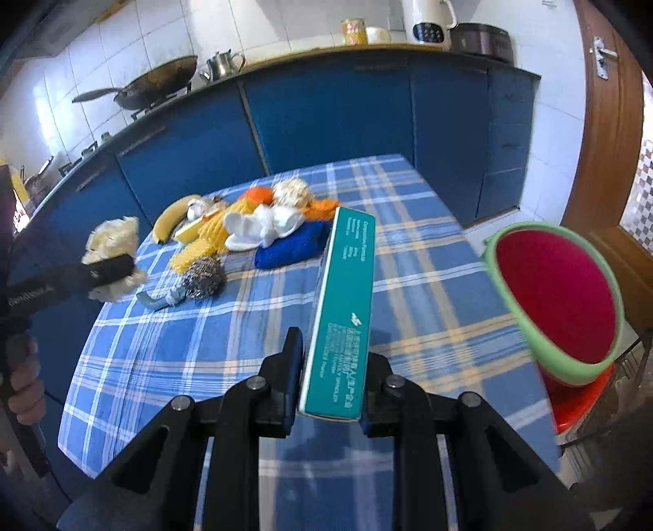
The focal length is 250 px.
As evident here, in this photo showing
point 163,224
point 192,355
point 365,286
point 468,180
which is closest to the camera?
point 365,286

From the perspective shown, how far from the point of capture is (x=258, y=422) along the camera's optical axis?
6.3cm

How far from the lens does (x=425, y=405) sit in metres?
0.064

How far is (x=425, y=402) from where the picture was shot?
0.066 m

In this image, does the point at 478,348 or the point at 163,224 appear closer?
the point at 478,348

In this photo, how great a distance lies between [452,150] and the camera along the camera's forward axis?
743 millimetres

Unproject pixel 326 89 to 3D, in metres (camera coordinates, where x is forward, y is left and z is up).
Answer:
(0.524, -0.003, 0.464)

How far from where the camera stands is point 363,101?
568mm

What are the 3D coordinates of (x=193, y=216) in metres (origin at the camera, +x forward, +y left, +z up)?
(0.392, 0.232, 0.094)

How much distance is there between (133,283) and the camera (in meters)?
0.142

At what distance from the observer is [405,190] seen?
13.51 inches

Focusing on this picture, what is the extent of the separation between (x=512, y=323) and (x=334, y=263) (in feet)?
0.587

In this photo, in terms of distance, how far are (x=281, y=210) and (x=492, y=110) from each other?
979 mm

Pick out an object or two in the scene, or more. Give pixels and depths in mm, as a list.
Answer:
- blue cloth [294,245]: 250 mm
- steel scourer [202,278]: 241 mm
- banana [174,219]: 416 mm
- long teal cardboard box [347,311]: 88 mm

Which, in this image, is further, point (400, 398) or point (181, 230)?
point (181, 230)

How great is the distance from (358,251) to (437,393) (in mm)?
123

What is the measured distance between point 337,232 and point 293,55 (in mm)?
608

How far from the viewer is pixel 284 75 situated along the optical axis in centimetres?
47.2
